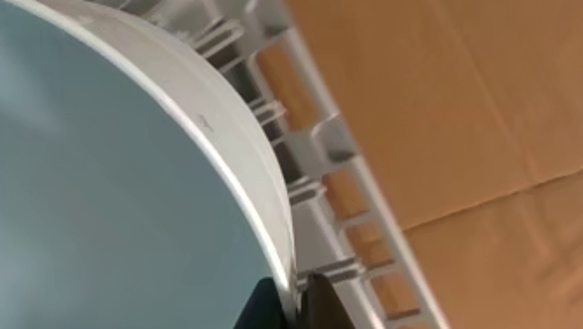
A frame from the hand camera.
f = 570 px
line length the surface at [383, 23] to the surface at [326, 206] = 18 centimetres
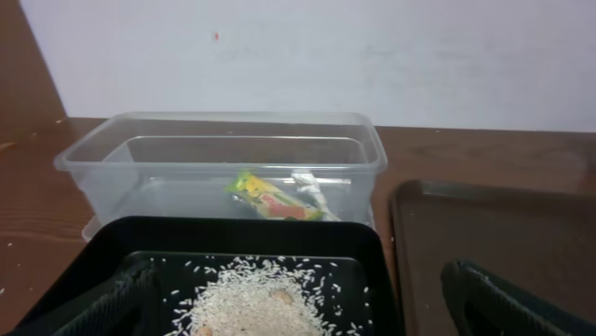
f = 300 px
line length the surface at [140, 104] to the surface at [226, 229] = 45 centimetres
